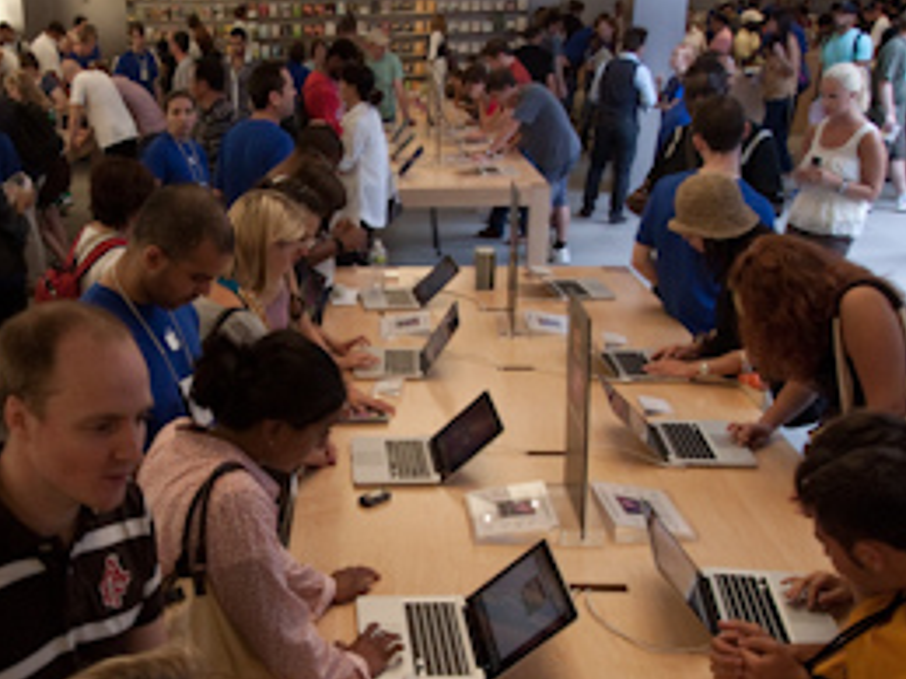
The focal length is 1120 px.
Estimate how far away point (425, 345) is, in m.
4.055
